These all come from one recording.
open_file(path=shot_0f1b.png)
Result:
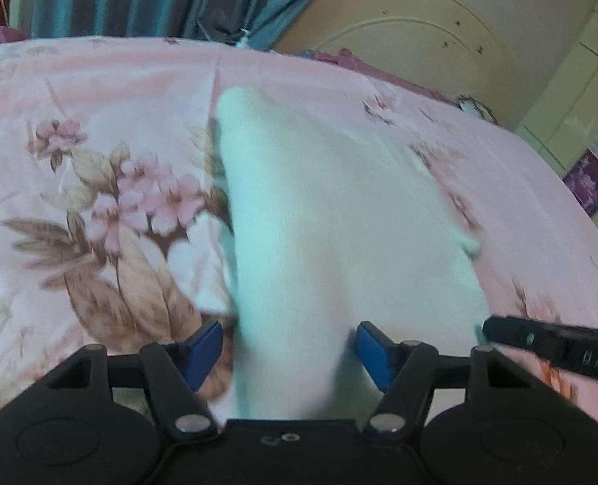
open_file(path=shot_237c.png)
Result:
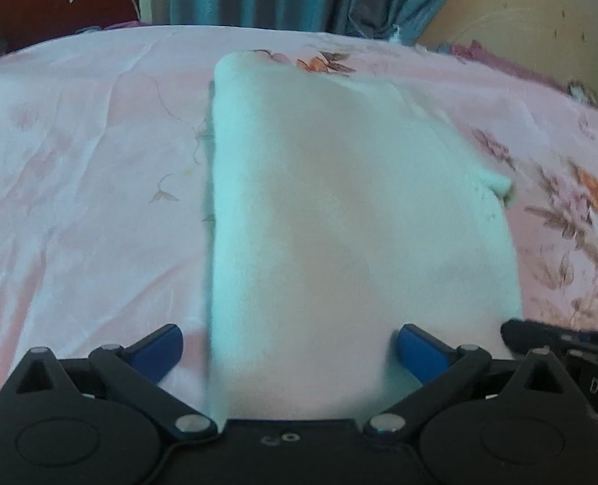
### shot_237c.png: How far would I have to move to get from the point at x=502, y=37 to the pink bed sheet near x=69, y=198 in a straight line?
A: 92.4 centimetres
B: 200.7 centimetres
B

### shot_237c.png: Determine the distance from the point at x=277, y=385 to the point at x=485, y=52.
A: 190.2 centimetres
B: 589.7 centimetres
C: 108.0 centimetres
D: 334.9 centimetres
A

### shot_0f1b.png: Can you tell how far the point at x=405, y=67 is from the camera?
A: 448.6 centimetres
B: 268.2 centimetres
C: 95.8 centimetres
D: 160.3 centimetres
D

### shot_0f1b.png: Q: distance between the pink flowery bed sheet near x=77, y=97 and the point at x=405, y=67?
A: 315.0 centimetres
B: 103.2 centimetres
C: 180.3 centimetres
C

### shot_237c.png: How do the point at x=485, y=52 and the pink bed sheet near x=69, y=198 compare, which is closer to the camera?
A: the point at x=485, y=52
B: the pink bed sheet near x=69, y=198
B

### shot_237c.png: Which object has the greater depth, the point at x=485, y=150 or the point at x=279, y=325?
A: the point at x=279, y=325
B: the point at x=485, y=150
B

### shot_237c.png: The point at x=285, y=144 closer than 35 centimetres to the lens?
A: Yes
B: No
A

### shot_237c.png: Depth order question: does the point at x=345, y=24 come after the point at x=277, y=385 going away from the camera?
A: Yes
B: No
A

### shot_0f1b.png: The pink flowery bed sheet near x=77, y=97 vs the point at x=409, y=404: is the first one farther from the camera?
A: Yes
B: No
A

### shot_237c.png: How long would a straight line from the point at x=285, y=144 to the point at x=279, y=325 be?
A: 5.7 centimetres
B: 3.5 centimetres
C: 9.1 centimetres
C

